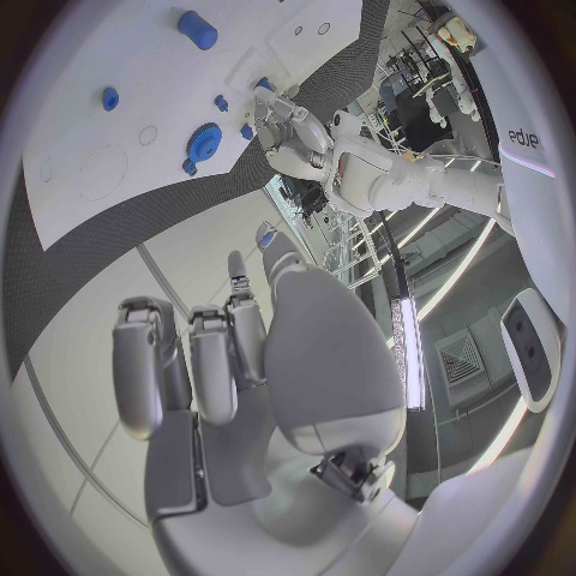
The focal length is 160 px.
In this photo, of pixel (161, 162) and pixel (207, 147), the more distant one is pixel (207, 147).
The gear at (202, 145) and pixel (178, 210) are 19.2 cm apart.
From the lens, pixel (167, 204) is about 27.2 cm away.
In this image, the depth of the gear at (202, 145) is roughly 19.4 cm.
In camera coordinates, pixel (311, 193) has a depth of 208.4 cm.
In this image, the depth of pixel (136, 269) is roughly 57.9 cm.
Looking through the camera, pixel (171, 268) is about 72.8 cm away.
